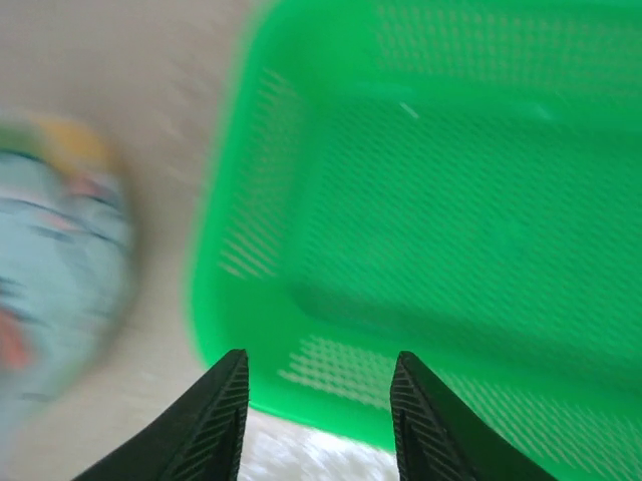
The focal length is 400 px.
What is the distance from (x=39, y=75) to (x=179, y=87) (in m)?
0.150

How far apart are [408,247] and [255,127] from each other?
0.142 metres

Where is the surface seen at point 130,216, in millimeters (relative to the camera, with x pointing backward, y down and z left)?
(-350, -19, 167)

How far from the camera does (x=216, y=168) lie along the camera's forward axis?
0.236 metres

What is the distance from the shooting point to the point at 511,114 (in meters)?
0.292

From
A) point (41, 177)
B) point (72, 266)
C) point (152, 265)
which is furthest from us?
point (152, 265)

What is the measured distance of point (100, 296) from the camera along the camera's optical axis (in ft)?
1.007

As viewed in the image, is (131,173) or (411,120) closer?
(411,120)

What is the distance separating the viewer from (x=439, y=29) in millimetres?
245

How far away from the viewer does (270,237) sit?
28.9cm

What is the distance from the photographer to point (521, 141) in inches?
11.43

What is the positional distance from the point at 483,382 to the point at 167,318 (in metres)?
0.256

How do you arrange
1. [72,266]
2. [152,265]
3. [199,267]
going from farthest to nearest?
[152,265] > [72,266] > [199,267]

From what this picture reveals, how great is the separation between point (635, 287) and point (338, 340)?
0.690 ft

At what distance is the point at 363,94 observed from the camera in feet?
1.020

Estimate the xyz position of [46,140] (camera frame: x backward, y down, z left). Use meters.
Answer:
(-0.278, -0.069, 0.193)

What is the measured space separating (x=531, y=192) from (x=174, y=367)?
315mm

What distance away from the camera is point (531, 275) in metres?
0.283

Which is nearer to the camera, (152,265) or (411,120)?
(411,120)

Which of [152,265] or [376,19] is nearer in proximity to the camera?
[376,19]

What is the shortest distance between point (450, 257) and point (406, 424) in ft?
0.736

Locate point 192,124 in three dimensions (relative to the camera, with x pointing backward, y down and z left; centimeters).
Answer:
(-34.5, -9.9, 11.1)

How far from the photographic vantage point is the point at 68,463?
1.128 feet
